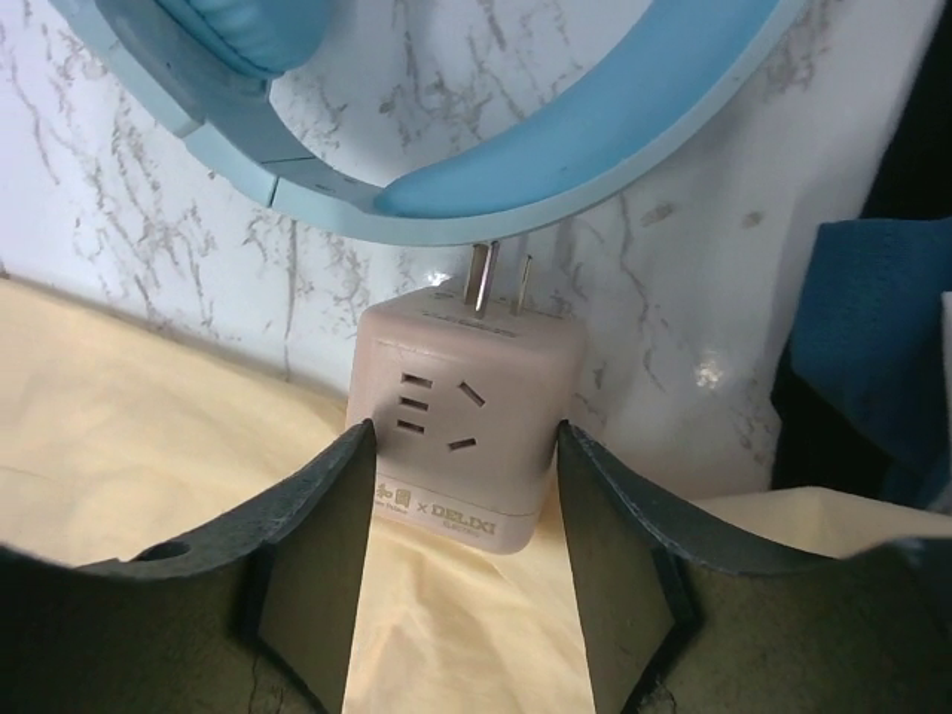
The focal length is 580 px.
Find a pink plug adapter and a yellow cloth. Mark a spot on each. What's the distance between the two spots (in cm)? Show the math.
Pink plug adapter: at (464, 380), depth ≈ 13.8 cm
Yellow cloth: at (137, 435), depth ≈ 25.5 cm
Offset in the image plane ≈ 14.9 cm
Depth offset = 25.5 − 13.8 = 11.7 cm
Straight-line distance = √(offset in the image plane² + depth offset²) = √(14.9² + 11.7²) = 18.9 cm
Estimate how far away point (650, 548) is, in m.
0.075
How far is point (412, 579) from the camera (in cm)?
23.1
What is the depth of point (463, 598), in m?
0.226
